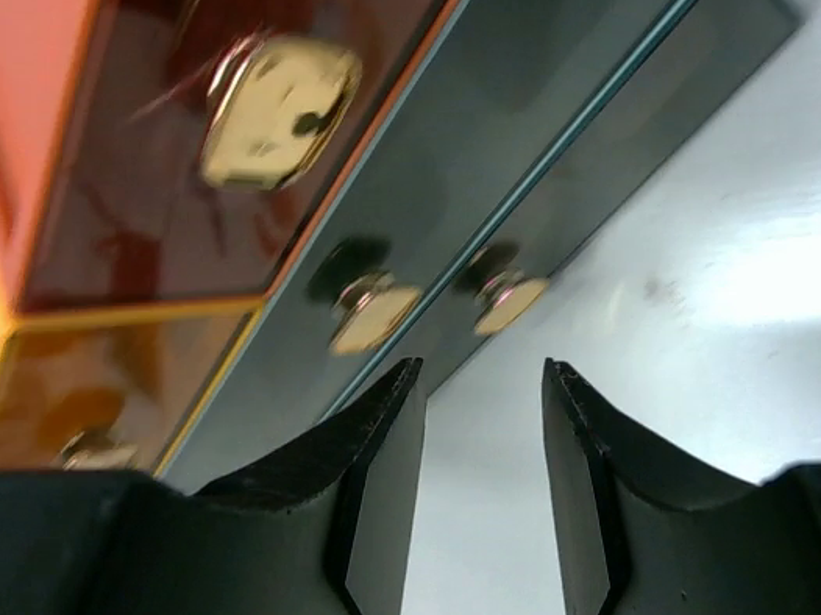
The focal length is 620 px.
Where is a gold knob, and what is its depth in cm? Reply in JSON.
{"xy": [92, 450], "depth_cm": 21.3}
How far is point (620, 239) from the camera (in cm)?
29.8
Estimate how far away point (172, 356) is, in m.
0.200
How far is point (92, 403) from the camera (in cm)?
19.8
